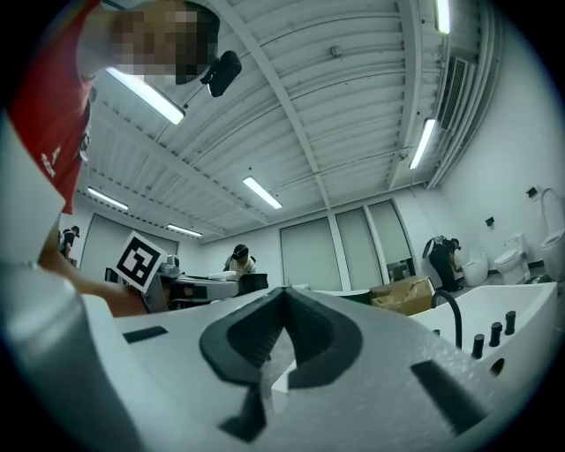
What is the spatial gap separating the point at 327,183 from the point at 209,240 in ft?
16.834

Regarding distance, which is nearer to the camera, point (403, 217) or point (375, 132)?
point (375, 132)

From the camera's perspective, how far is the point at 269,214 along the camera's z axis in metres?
4.030

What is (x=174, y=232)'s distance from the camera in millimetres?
4713

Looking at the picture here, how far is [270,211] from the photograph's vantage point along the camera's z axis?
3870 mm

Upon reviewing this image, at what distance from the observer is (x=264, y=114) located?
143.6 cm

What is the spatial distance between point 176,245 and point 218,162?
4850 mm

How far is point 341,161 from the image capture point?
7.473 feet

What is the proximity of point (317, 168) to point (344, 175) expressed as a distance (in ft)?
2.729

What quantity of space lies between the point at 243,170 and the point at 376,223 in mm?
3390

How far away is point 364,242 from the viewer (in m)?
3.064

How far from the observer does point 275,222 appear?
4117 millimetres

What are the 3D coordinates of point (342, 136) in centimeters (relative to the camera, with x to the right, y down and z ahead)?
(93.0, -137.4, 178.8)

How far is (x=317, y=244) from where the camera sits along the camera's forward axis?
3566 mm

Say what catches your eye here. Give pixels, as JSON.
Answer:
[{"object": "bathtub", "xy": [520, 304]}]

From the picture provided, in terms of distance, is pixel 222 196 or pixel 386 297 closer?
pixel 386 297

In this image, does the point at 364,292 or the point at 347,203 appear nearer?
the point at 364,292

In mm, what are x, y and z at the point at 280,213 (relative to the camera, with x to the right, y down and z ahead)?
(-88, -309, 4047)
